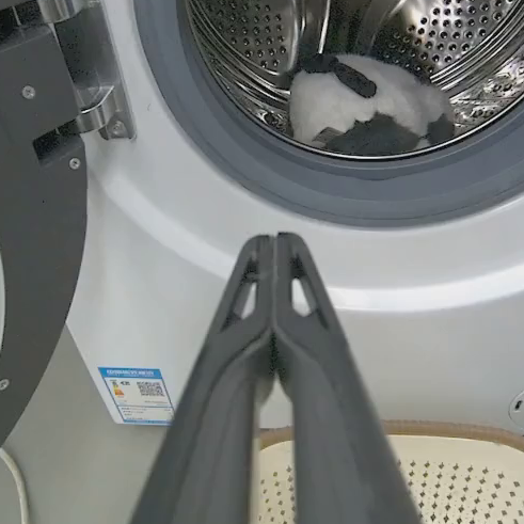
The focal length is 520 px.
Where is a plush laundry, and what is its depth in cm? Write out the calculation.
Location: (363, 111)
Edges: (288, 104), (448, 104)
Span in the image = 448 - 288 = 160 px
True span ≈ 17.4 cm
Distance from the camera = focal length · true span / span in the image = 520 · 17.4 / 160 = 56.5 cm
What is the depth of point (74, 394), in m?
0.697
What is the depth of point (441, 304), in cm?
45.7
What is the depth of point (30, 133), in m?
0.315
